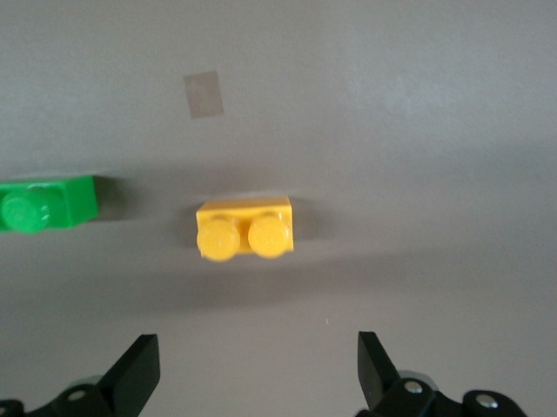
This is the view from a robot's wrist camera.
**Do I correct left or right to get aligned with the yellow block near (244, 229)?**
left

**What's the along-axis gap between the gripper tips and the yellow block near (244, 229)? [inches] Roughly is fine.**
2 inches

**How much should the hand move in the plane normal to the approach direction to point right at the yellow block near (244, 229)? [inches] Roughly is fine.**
1 inch left / 2 inches up

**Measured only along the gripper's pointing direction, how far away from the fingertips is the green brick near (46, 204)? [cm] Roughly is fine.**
4 centimeters

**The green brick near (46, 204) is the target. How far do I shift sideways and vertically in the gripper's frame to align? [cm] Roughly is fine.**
13 centimeters left / 6 centimeters up

